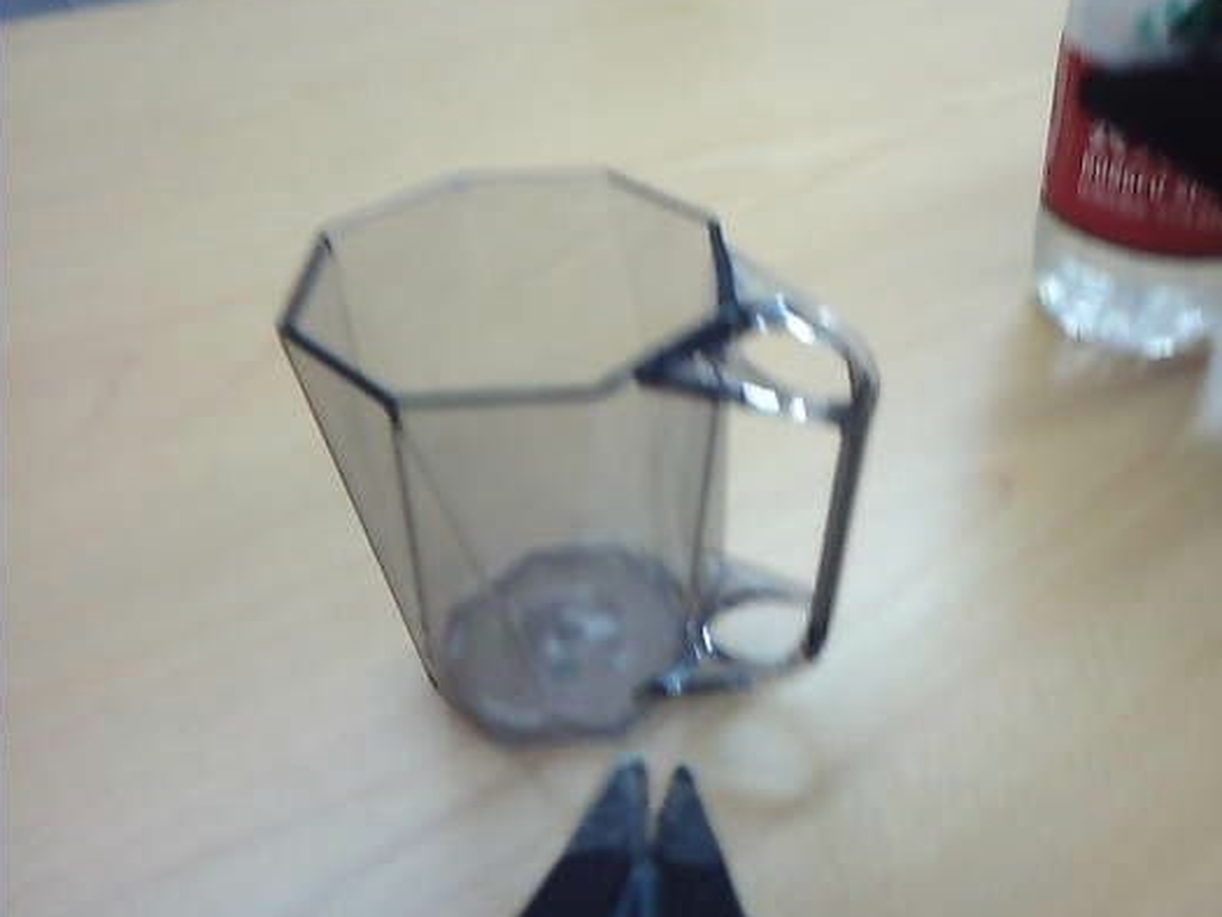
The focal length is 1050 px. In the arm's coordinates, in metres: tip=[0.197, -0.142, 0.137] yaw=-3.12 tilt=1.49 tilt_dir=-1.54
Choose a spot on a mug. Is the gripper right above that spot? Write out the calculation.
Mug: pixel (522, 366)
Spot straight below the gripper: below the picture
Offset right in the picture ≈ -0.047 m
Offset up in the picture ≈ 0.144 m
Picture right, in the arm's axes = (cos(yaw), sin(yaw)) = (cos(-3.12), sin(-3.12)) = (-1.000, -0.022)
Picture up, in the arm's axes = (-sin(yaw), cos(yaw)) = (0.022, -1.000)
Move = offset right · picture right + offset up · picture up = -0.047 · (-1.000, -0.022) + 0.144 · (0.022, -1.000) = (0.050, -0.143) m
Goal = tip + move = (0.197, -0.142) + (0.050, -0.143) = (0.247, -0.285) m
Length of the move = √(0.050² + (-0.143)²) = 0.151 m
Lined up (within 0.02 m)? 0.151 ≥ 0.02, so no
